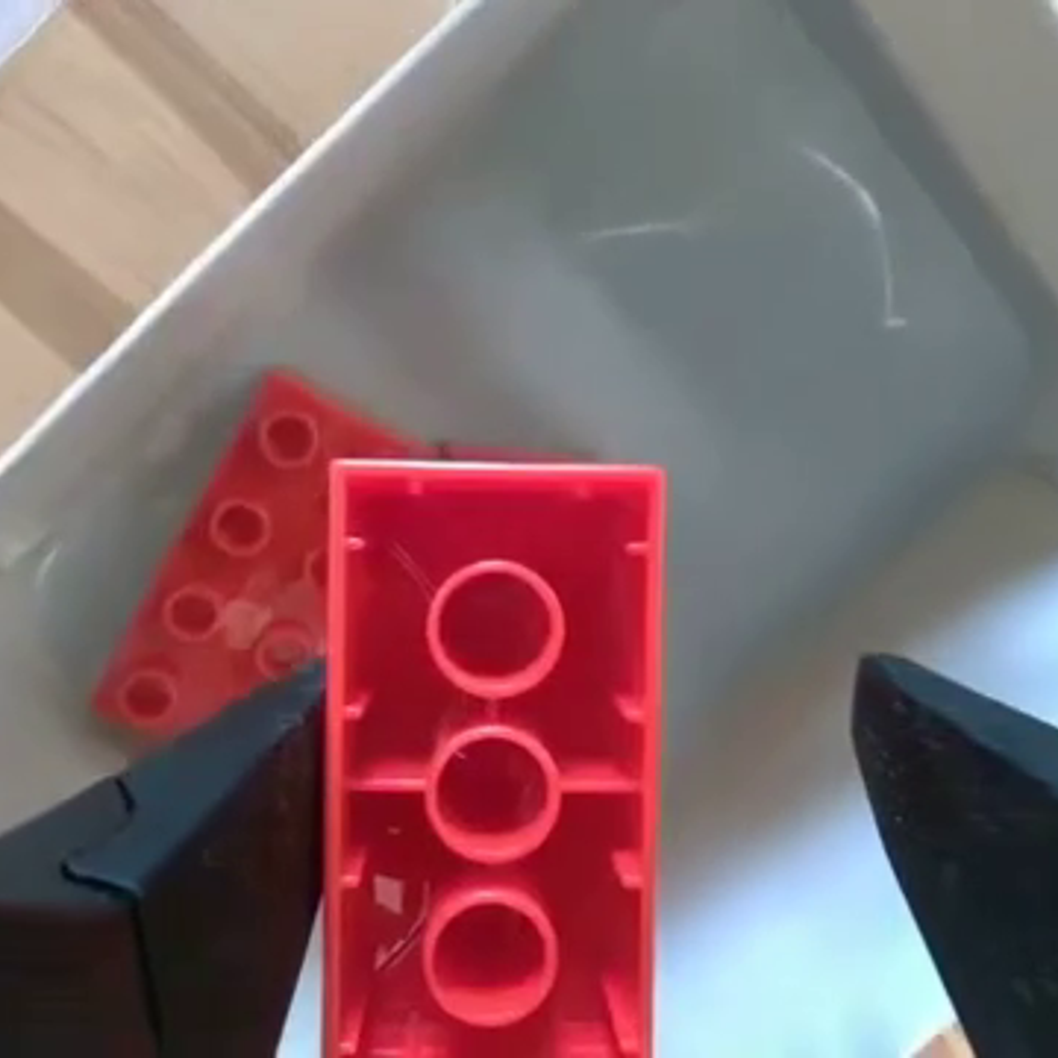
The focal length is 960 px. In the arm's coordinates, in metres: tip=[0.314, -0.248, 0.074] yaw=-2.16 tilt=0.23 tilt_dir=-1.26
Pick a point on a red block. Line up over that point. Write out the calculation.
Red block: at (495, 794)
Spot straight below the gripper: (615, 692)
Error right in the image: about -0.015 m
Error up in the image: about -0.004 m
Image right, in the arm's axes = (cos(yaw), sin(yaw)) = (cos(-2.16), sin(-2.16)) = (-0.556, -0.831)
Image up, in the arm's axes = (-sin(yaw), cos(yaw)) = (0.831, -0.556)
Move = error right * image right + error up * image up = -0.015 * (-0.556, -0.831) + (-0.004) * (0.831, -0.556) = (0.005, 0.015) m
Goal = tip + move = (0.314, -0.248) + (0.005, 0.015) = (0.319, -0.233) m
Distance to move = sqrt(0.005^2 + 0.015^2) = 0.016 m
Already lined up (within 0.02 m)? 0.016 < 0.02, so yes
